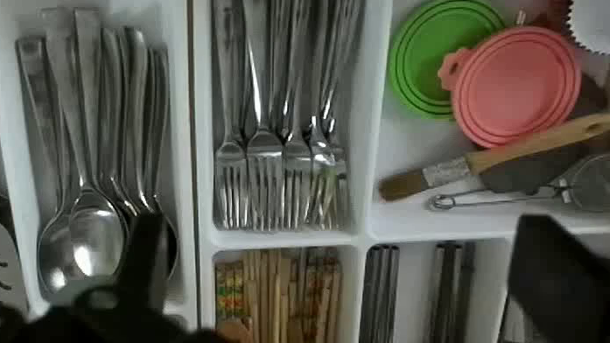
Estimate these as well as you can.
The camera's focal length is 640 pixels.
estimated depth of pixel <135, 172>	45.5 centimeters
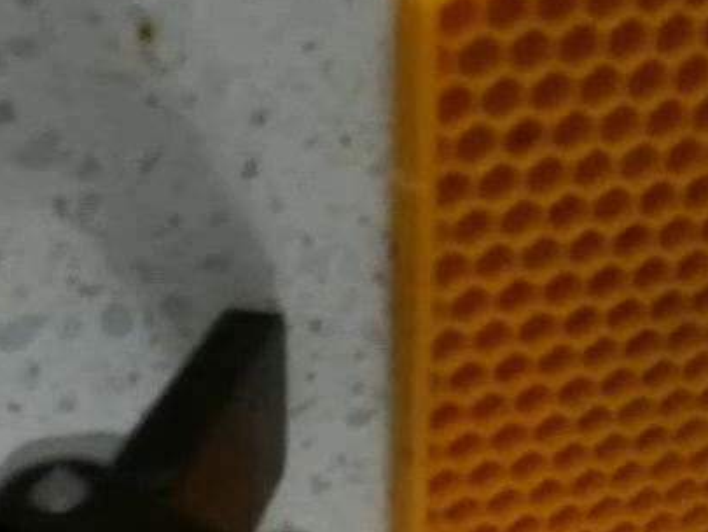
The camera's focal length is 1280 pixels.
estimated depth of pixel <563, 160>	15.0 centimeters
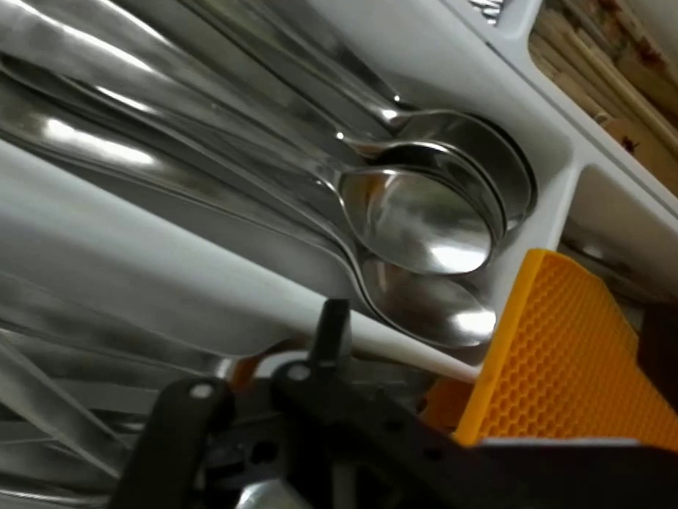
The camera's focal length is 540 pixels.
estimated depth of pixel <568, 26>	28.2 centimeters
